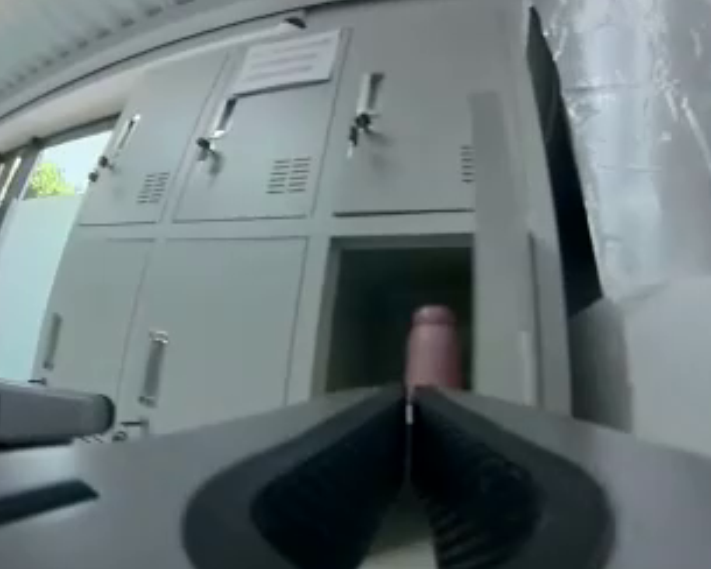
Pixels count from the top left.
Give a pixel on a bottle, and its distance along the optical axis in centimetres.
x=430, y=341, 48.1 cm
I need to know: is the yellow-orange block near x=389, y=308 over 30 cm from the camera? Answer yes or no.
There isn't a yellow-orange block in this view.
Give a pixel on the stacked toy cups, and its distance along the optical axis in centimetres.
I can't find the stacked toy cups in this picture.
